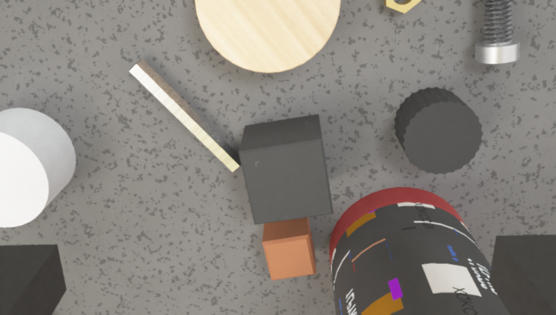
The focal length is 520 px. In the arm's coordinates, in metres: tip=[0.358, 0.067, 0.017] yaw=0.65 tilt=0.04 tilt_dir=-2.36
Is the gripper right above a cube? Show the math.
Cube: pixel (285, 169)
Spot straight below the gripper: (284, 118)
Gap right in the picture: about 0.001 m
Gap up in the picture: about -0.010 m
Picture right, in the arm's axes = (cos(yaw), sin(yaw)) = (cos(0.65), sin(0.65)) = (0.796, 0.605)
Picture up, in the arm's axes = (-sin(yaw), cos(yaw)) = (-0.605, 0.796)
Move = gap right * picture right + gap up * picture up = 0.001 * (0.796, 0.605) + (-0.010) * (-0.605, 0.796) = (0.007, -0.007) m
Target = tip + move = (0.358, 0.067) + (0.007, -0.007) = (0.365, 0.060) m
Distance to move = sqrt(0.007^2 + (-0.007)^2) = 0.010 m
Lined up (within 0.02 m)? 0.010 < 0.02, so yes
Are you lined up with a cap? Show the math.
Cap: pixel (437, 130)
Spot straight below the gripper: (284, 118)
Gap right in the picture: about 0.059 m
Gap up in the picture: about 0.002 m
Picture right, in the arm's axes = (cos(yaw), sin(yaw)) = (cos(0.65), sin(0.65)) = (0.796, 0.605)
Picture up, in the arm's axes = (-sin(yaw), cos(yaw)) = (-0.605, 0.796)
Move = gap right * picture right + gap up * picture up = 0.059 * (0.796, 0.605) + 0.002 * (-0.605, 0.796) = (0.046, 0.037) m
Target = tip + move = (0.358, 0.067) + (0.046, 0.037) = (0.404, 0.104) m
Distance to move = sqrt(0.046^2 + 0.037^2) = 0.059 m
Lined up (within 0.02 m)? 0.059 >= 0.02, so no
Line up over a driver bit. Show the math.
Driver bit: pixel (185, 115)
Spot straight below the gripper: (284, 118)
Gap right in the picture: about -0.040 m
Gap up in the picture: about 0.004 m
Picture right, in the arm's axes = (cos(yaw), sin(yaw)) = (cos(0.65), sin(0.65)) = (0.796, 0.605)
Picture up, in the arm's axes = (-sin(yaw), cos(yaw)) = (-0.605, 0.796)
Move = gap right * picture right + gap up * picture up = -0.040 * (0.796, 0.605) + 0.004 * (-0.605, 0.796) = (-0.034, -0.021) m
Target = tip + move = (0.358, 0.067) + (-0.034, -0.021) = (0.324, 0.046) m
Distance to move = sqrt((-0.034)^2 + (-0.021)^2) = 0.040 m
Lined up before moving (within 0.02 m)? 0.040 >= 0.02, so no
